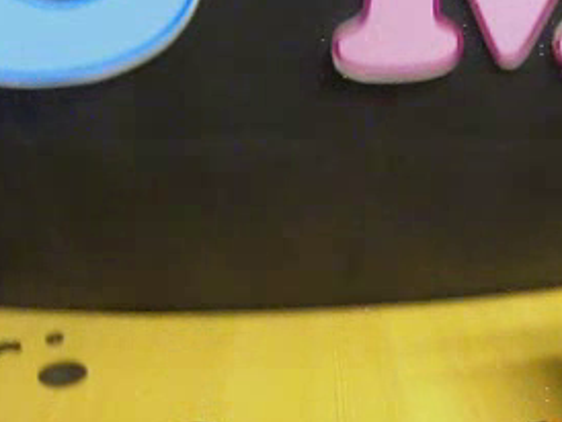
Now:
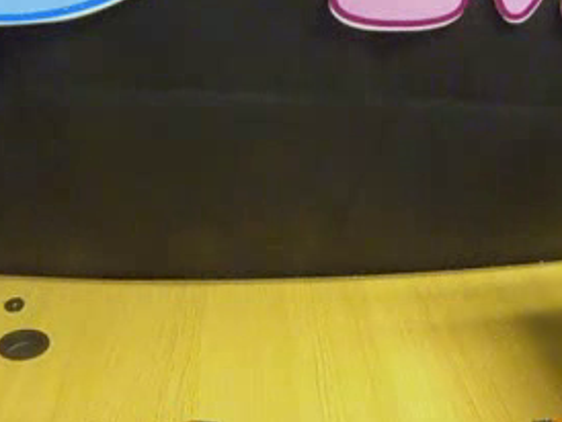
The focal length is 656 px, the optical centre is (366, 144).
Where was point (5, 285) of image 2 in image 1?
[46, 321]
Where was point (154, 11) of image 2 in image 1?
[171, 64]
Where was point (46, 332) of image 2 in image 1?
[84, 363]
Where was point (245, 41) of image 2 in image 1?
[257, 91]
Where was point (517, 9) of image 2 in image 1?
[511, 52]
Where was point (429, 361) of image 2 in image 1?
[443, 382]
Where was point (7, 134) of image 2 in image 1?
[42, 180]
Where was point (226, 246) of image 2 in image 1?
[251, 281]
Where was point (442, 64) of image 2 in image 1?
[442, 106]
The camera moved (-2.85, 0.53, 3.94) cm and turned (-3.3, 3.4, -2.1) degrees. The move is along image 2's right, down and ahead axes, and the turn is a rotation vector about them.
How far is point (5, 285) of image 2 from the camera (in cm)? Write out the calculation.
Same point in image 1: (46, 321)
Lens distortion: too large to triangulate
Depth by eye: about 62.8 cm
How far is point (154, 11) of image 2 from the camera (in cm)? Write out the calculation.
Same point in image 1: (171, 64)
Lens distortion: too large to triangulate
Depth by eye: about 49.1 cm
